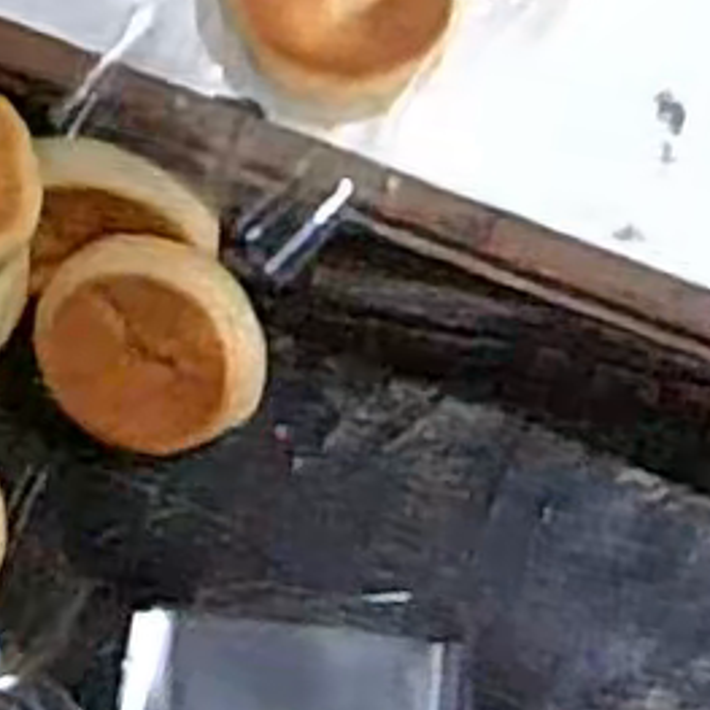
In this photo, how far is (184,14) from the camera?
0.69 m

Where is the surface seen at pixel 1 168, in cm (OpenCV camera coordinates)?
(-14.3, -7.5, 65.2)

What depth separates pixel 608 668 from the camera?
0.70 metres

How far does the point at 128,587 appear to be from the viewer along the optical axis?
695 millimetres

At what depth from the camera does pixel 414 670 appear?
694 millimetres

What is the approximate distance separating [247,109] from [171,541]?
188 millimetres

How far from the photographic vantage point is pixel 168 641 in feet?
2.23

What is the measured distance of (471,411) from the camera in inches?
28.74

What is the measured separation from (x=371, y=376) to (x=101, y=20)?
195mm

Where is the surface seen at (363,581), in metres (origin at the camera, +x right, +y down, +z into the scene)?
(0.004, 0.099, 0.704)

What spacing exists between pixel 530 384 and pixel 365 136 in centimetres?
14.7

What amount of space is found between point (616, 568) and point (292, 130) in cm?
23.7

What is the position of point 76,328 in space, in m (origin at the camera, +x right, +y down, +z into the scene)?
(-0.116, -0.011, 0.676)

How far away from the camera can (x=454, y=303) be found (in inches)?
29.30

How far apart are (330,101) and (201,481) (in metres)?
0.17

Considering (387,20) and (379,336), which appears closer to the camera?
(387,20)

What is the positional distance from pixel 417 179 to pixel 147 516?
188 millimetres

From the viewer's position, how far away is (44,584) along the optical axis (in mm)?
691

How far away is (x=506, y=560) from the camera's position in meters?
0.71
